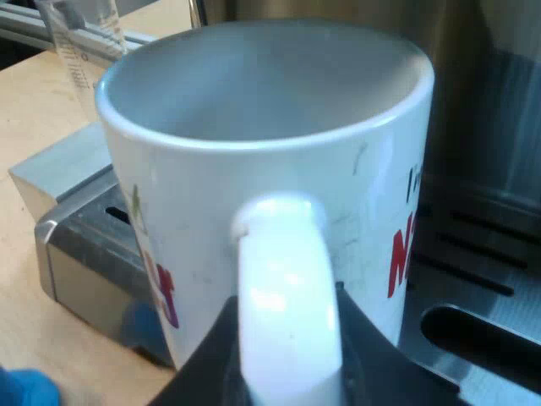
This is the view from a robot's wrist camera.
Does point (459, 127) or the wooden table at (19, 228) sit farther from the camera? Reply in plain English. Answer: The wooden table at (19, 228) lies farther out.
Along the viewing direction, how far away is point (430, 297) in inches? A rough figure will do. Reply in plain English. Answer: 8 inches.
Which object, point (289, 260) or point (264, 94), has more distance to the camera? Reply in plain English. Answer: Point (264, 94).
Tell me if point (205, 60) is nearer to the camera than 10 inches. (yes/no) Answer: Yes.
